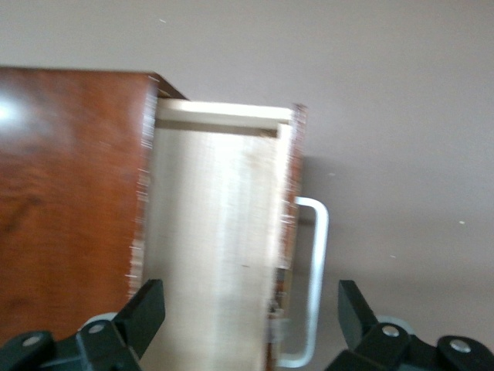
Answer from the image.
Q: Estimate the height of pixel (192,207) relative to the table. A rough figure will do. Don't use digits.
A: One hundred fifty-six millimetres
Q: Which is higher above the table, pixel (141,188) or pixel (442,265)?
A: Pixel (141,188)
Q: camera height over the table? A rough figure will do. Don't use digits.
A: Four hundred forty-three millimetres
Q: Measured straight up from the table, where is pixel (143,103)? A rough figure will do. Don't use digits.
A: Two hundred eight millimetres
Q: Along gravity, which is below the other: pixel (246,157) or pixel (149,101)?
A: Pixel (246,157)
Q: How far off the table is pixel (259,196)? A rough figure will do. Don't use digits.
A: One hundred fifty-five millimetres
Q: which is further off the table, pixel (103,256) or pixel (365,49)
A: Pixel (103,256)
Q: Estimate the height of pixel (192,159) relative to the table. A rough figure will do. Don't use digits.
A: One hundred fifty-nine millimetres
